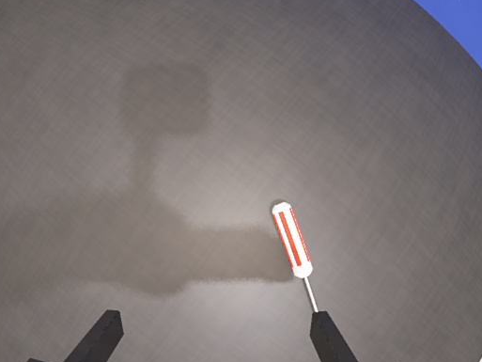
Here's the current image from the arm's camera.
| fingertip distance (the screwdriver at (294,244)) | 84 millimeters |
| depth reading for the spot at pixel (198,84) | 211 millimeters |
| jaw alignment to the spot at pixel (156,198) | left: 47 millimeters, then up: 60 millimeters |
